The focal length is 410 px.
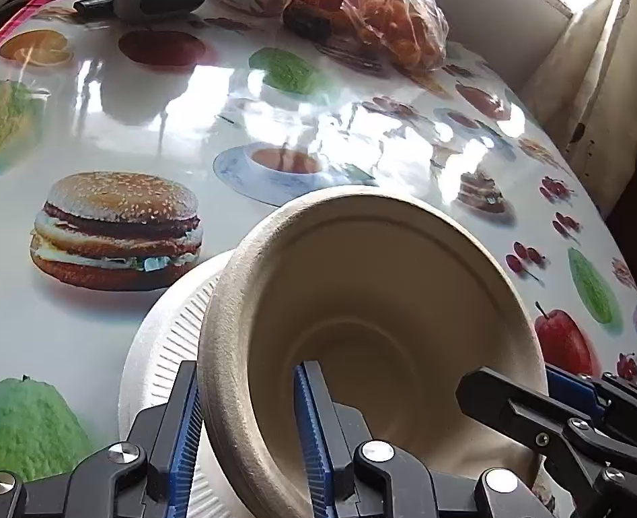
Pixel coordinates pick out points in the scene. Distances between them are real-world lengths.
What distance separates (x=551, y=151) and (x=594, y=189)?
0.22 metres

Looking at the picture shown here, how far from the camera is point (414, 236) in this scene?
167mm

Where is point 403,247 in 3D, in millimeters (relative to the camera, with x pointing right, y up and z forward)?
(35, 5, 168)

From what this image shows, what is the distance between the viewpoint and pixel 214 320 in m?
0.10

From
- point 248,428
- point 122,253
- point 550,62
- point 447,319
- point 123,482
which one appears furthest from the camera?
point 550,62

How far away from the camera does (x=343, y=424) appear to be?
0.300ft

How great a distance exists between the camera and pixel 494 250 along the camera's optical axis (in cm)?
32.5

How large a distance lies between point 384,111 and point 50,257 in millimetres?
329

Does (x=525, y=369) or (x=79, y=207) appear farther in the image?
(x=79, y=207)

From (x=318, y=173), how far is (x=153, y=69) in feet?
0.55

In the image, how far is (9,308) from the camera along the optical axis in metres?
0.15

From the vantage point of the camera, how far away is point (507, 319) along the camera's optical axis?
0.16m

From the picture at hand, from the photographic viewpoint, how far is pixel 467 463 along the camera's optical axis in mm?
141

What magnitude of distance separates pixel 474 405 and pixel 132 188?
20.9 cm

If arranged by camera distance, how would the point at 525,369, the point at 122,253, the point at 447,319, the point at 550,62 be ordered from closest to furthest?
the point at 525,369 → the point at 447,319 → the point at 122,253 → the point at 550,62

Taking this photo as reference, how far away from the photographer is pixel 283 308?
0.15 meters

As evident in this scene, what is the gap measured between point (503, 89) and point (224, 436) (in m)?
0.70

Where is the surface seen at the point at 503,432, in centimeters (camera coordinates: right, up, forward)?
(6.8, -6.0, 12.8)

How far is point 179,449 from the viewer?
7.8 cm

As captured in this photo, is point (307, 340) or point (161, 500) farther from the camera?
point (307, 340)

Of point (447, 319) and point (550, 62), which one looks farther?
point (550, 62)

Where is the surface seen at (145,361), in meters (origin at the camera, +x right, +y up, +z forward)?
(-0.070, -0.042, 0.156)

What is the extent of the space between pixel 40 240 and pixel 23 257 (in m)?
0.01
